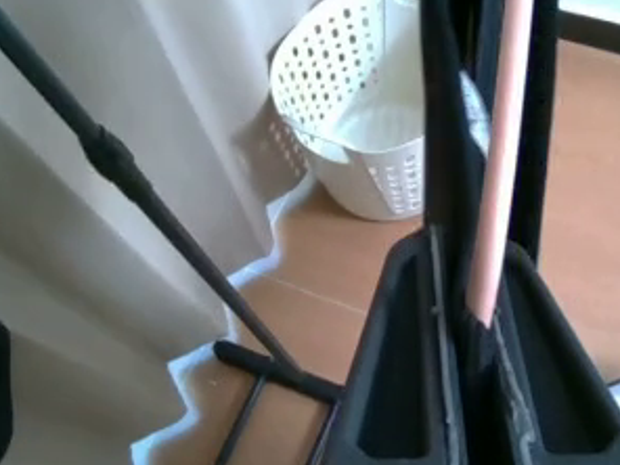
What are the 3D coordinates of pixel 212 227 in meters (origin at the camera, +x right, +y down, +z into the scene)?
(-0.172, -0.008, 1.296)

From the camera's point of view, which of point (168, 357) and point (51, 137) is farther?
point (168, 357)

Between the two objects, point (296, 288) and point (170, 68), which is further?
point (296, 288)

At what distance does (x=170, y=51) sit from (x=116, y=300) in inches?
15.73

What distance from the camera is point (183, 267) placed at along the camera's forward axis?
1207 millimetres

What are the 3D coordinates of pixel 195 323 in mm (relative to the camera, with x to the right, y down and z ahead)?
(-205, 168, 1293)

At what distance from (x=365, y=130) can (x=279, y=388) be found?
602mm

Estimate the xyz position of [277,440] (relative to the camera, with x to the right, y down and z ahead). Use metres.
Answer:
(-0.059, 0.397, 1.303)

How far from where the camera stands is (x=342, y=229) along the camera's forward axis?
148.6cm

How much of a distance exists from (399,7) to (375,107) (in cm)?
25.2

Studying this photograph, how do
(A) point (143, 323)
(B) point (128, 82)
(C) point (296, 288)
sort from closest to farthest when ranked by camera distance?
(B) point (128, 82)
(A) point (143, 323)
(C) point (296, 288)

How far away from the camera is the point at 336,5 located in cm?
137.7

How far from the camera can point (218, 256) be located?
137.9cm

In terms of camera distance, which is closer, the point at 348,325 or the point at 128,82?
the point at 128,82

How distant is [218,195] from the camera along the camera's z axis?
1.234 meters

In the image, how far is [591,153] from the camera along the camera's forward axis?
4.713ft

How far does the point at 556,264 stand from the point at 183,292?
720 millimetres

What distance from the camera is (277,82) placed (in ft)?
4.315

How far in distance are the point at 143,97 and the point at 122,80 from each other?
0.043 m

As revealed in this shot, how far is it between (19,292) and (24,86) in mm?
268

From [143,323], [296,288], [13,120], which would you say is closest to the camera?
[13,120]

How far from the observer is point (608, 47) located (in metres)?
1.544

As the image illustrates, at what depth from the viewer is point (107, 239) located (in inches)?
38.97
